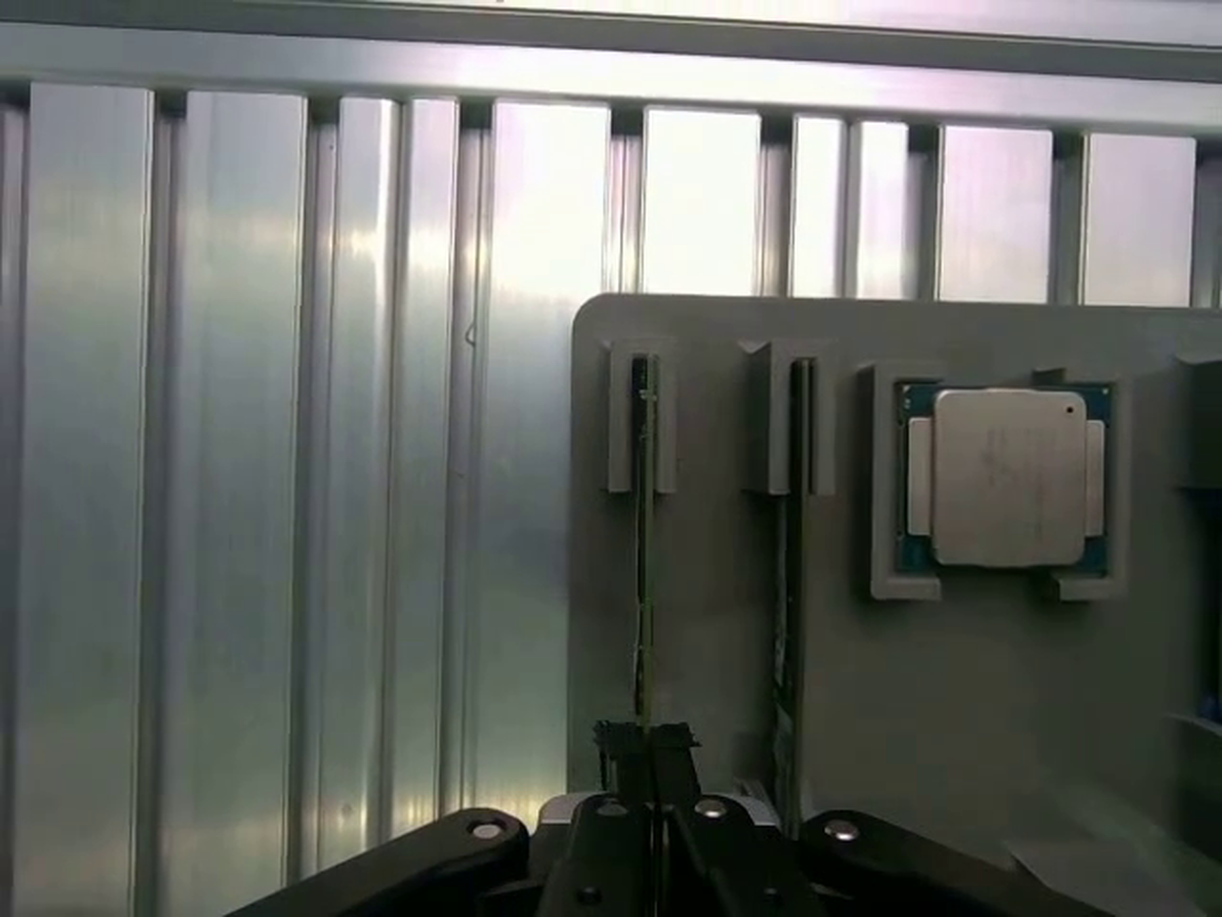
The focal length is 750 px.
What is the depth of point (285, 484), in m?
0.20
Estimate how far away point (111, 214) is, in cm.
19.4
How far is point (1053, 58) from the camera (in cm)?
20.3
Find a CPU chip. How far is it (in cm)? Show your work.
Pixel: (1005, 478)
Edge pixels: (902, 477), (1105, 479)
Span in the image = √((1105 − 902)² + (479 − 477)²) = 203 px
True span ≈ 5.0 cm
Distance = focal length × true span ÷ span in the image = 750 × 5.0 ÷ 203 = 18.5 cm
